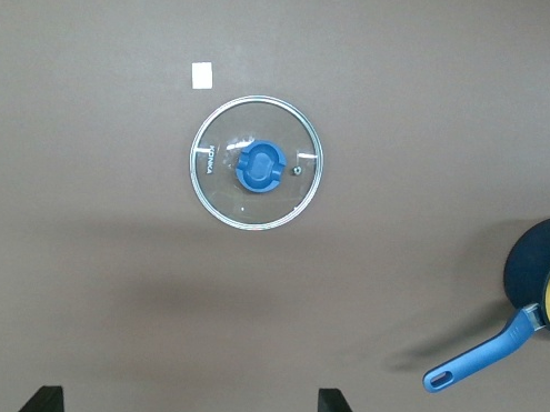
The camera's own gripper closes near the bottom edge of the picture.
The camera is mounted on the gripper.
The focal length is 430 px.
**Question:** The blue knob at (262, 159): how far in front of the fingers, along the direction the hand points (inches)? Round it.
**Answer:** Around 14 inches forward.

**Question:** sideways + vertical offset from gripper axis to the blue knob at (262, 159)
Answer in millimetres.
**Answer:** The gripper should go 60 millimetres right and 120 millimetres up.

